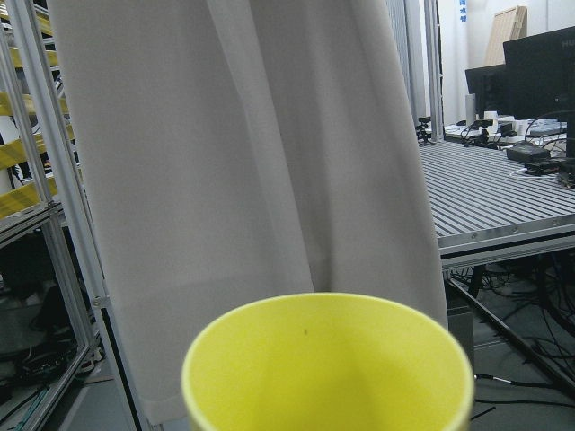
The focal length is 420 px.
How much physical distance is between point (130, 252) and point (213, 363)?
0.617 meters

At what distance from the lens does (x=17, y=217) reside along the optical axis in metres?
1.596

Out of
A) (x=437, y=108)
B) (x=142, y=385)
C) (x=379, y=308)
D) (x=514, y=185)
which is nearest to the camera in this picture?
(x=379, y=308)

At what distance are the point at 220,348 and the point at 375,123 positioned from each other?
0.596 metres

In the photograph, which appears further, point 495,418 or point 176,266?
point 495,418

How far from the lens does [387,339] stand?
0.142 meters

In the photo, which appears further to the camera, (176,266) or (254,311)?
(176,266)

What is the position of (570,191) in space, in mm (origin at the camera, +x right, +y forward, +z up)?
(640, 939, 58)

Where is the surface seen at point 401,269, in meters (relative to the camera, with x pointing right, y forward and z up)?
(0.195, 0.717, -0.091)

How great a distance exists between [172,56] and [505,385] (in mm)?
1378

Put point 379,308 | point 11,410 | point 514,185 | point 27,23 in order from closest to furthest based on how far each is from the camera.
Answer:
point 379,308 → point 27,23 → point 514,185 → point 11,410

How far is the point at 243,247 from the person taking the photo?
73.3 cm

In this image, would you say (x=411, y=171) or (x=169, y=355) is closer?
(x=411, y=171)

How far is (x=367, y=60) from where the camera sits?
64.5 centimetres

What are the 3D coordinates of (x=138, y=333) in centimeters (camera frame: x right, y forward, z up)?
(-25.6, 71.7, -20.0)

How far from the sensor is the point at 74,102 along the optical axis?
2.113ft

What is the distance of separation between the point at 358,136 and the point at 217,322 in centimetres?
59.3

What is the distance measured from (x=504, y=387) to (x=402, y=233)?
96.8 centimetres

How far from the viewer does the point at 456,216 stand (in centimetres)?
90.0

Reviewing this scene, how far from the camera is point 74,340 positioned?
2037 mm

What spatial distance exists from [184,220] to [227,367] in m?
0.610

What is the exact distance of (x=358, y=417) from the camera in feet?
0.502

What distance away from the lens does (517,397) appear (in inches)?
50.85
